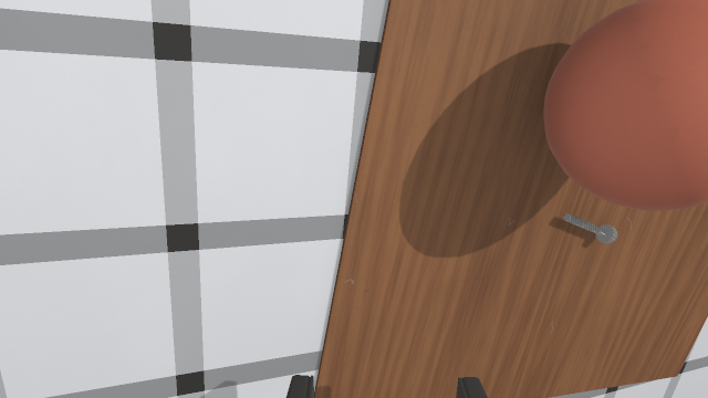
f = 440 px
Along the camera's viewing axis, the ball seen at <635, 106> is 10.0cm out.
The nearer to the camera, of the surface at <320, 292> and the bolt seen at <600, 231>, is the surface at <320, 292>.
The camera is separated from the surface at <163, 200> by 11.4cm.
In camera coordinates, the surface at <683, 187> has a depth of 10.4cm.
The camera sees the surface at <173, 293> at a depth of 12.4cm.
The camera sees the surface at <261, 327> at a depth of 13.8cm.
The distance from the camera to the surface at <631, 228> is 18.1cm.
The surface at <131, 339> sits 12.4cm from the camera.
